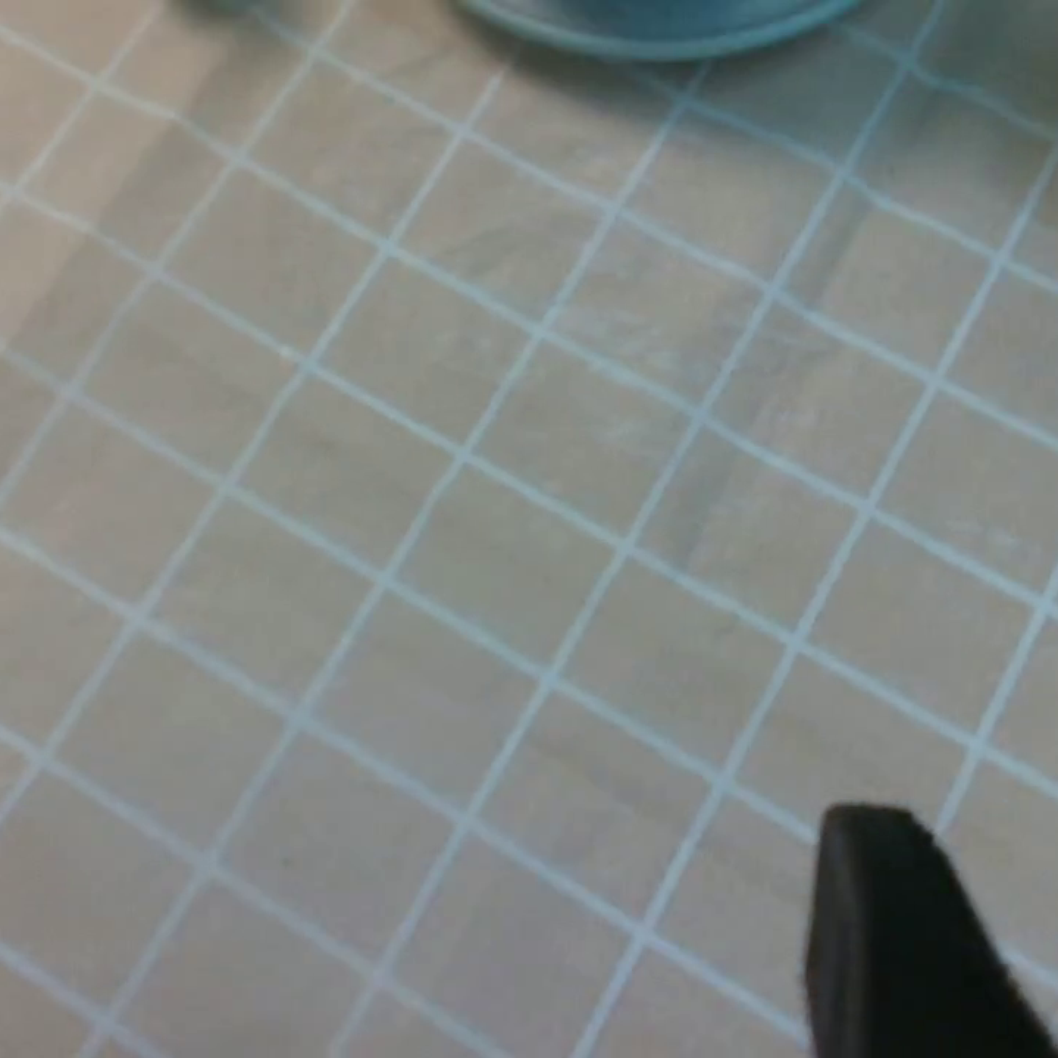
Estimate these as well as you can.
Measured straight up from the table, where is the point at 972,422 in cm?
Measured up from the table, the point at 972,422 is at 0.0 cm.
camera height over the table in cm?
The lens's height over the table is 31.9 cm.
